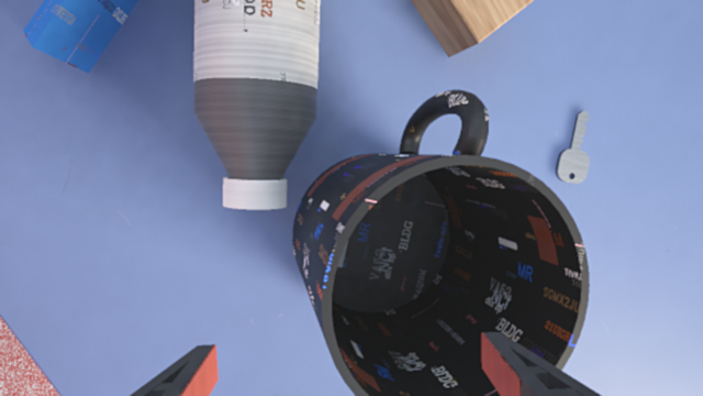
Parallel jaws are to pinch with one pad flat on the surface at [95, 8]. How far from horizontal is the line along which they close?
~0 deg
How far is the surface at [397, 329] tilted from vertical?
~0 deg
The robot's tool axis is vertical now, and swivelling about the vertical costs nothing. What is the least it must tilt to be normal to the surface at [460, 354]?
~90 deg
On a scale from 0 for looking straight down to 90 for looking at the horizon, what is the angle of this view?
~12 deg
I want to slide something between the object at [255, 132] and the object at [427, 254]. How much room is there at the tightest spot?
~0.9 cm
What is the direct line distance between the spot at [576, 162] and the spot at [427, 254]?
~10.8 cm
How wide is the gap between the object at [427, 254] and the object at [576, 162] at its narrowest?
~7.2 cm
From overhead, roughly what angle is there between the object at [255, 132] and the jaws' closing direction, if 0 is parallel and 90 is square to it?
~86 deg
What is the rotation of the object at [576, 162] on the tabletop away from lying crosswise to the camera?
~79 deg
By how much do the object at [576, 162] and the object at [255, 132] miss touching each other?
~15.3 cm
